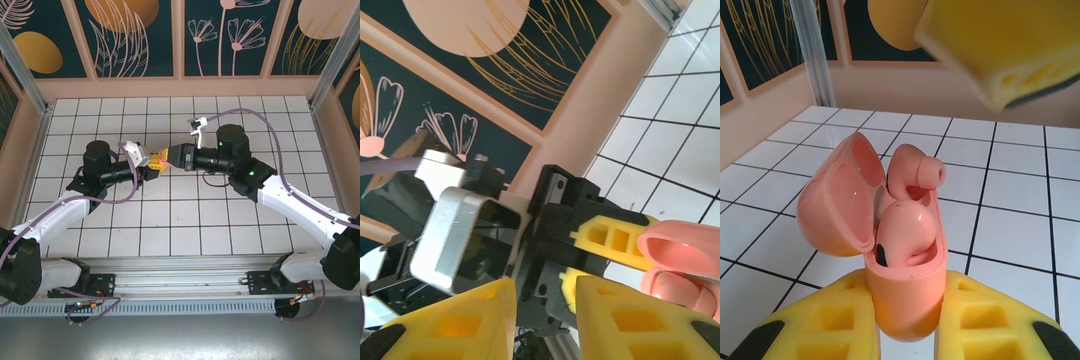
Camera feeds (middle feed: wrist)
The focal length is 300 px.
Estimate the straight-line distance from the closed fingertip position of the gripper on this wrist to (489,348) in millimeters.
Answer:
39

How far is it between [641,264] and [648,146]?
1.497 ft

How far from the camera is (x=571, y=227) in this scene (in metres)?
0.15

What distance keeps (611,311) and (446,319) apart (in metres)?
0.04

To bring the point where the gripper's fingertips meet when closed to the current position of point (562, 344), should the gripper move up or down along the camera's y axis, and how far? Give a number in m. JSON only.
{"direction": "down", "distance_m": 0.241}

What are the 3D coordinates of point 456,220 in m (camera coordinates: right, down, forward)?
(-0.032, 0.016, 0.115)

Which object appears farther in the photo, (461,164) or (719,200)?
(719,200)

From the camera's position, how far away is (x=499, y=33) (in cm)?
61.1

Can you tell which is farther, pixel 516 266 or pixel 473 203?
pixel 516 266

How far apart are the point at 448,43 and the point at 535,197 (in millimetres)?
522

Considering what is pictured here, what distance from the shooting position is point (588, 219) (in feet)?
0.49

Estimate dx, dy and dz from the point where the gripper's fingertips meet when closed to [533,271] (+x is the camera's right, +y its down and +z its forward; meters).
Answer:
(-0.005, 0.014, 0.067)

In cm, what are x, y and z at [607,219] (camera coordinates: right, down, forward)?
(3.3, 1.9, 14.4)

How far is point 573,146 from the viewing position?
0.73m

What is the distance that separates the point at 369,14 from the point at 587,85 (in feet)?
1.51

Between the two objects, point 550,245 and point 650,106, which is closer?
point 550,245

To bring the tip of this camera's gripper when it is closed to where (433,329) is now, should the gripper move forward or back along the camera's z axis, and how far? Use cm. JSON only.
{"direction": "back", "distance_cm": 2.9}

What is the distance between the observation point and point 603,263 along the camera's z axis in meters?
0.16

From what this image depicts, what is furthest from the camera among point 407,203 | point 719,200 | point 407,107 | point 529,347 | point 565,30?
point 565,30

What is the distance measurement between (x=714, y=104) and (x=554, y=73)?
340 mm

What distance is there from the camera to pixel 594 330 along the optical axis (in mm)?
63

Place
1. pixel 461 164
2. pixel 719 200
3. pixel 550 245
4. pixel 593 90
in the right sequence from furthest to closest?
pixel 593 90
pixel 719 200
pixel 550 245
pixel 461 164

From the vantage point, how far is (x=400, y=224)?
0.21 m

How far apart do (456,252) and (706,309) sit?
94 mm

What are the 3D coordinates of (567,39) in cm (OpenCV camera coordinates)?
(6.1, -31.4, 66.2)

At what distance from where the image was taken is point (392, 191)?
0.620 ft

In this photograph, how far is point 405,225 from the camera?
0.693ft
